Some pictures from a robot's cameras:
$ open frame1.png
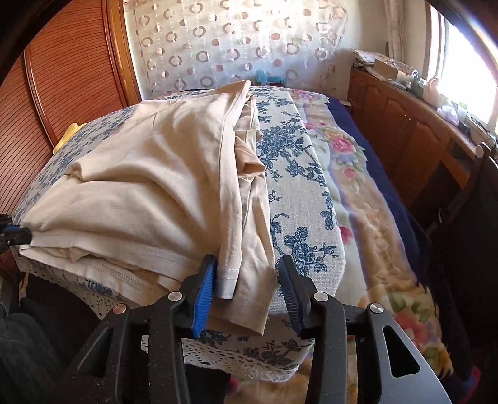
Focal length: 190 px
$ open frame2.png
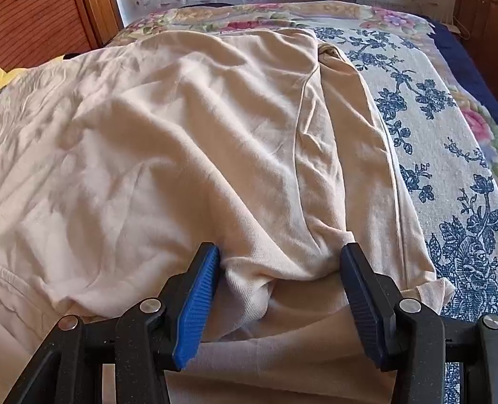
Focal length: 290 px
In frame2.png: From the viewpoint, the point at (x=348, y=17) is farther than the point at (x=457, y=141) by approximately 77.7 centimetres.
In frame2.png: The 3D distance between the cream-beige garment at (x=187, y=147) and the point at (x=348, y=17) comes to 114.9 centimetres.
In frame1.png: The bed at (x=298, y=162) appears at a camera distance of 19.7 centimetres.
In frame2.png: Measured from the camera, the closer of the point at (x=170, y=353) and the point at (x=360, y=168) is the point at (x=170, y=353).
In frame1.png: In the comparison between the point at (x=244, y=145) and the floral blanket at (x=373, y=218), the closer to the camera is the point at (x=244, y=145).
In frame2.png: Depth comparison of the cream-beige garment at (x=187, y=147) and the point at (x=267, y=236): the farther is the cream-beige garment at (x=187, y=147).
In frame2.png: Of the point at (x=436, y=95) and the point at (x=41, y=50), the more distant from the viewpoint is the point at (x=41, y=50).
